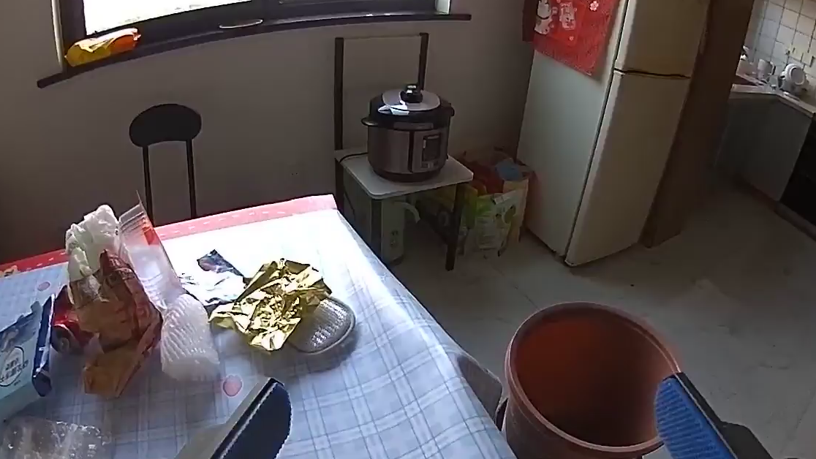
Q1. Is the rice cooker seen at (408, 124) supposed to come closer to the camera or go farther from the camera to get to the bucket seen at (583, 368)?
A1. Closer.

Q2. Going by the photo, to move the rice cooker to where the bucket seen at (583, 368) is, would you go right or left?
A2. Right.

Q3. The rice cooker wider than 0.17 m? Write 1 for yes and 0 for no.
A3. 1

